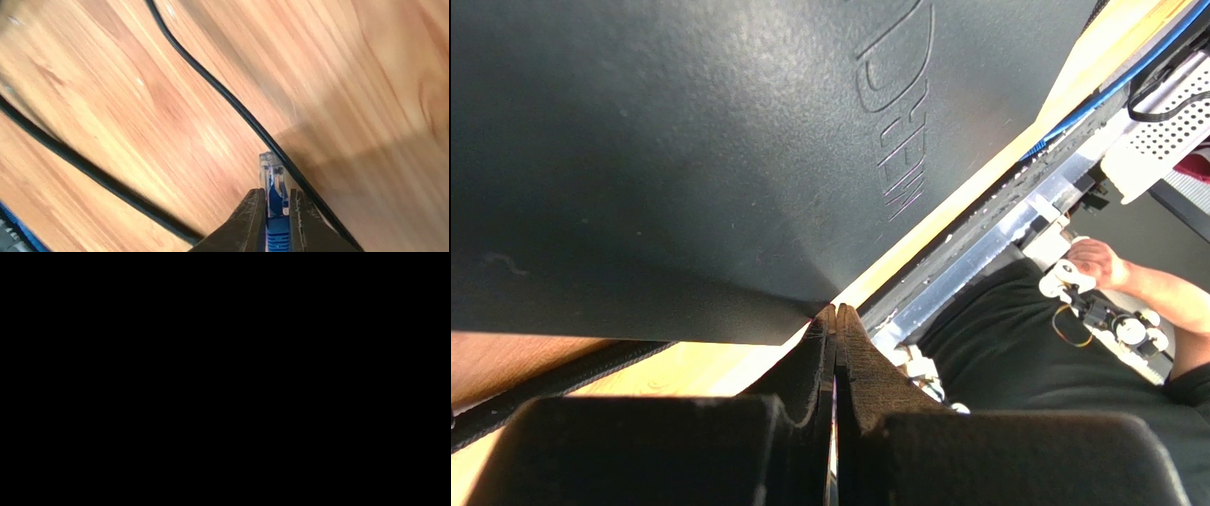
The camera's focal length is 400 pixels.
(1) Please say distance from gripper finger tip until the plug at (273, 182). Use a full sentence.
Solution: The straight-line distance between the gripper tips and the plug at (273, 182) is 1.0 centimetres.
